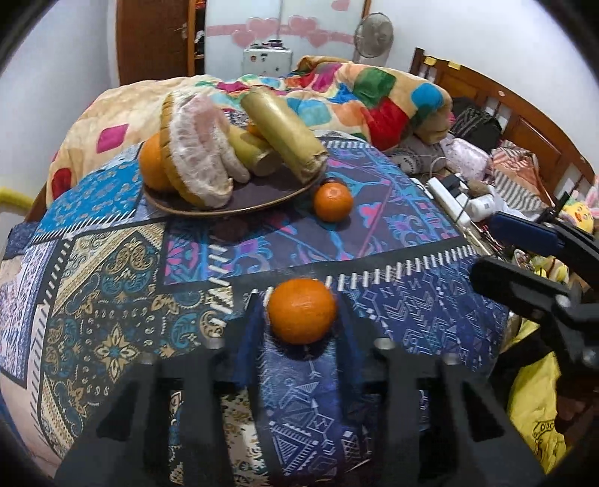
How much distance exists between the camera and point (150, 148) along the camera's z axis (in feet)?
0.519

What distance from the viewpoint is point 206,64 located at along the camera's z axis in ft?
4.489

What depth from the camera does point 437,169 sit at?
2.223ft

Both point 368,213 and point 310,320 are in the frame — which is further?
point 368,213

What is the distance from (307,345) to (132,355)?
0.362 ft

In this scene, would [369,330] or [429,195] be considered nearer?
[369,330]

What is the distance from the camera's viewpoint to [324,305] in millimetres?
110

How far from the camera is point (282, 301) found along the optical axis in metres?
0.110

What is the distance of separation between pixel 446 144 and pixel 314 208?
0.894 meters

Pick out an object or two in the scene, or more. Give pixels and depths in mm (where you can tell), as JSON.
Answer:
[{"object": "large orange", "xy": [149, 165], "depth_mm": 159}, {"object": "dark plate", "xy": [261, 204]}, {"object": "small orange", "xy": [301, 312], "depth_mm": 105}]

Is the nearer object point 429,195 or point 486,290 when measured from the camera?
point 486,290

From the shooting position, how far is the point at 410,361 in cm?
6.4

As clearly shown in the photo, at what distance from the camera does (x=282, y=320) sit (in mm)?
106

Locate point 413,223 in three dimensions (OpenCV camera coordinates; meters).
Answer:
(0.110, -0.018, 0.205)

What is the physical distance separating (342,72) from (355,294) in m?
0.810

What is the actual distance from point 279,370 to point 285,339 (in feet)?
0.065

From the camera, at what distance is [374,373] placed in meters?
0.065

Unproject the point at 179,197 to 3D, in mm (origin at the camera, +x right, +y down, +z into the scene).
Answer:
(-110, -40, 186)
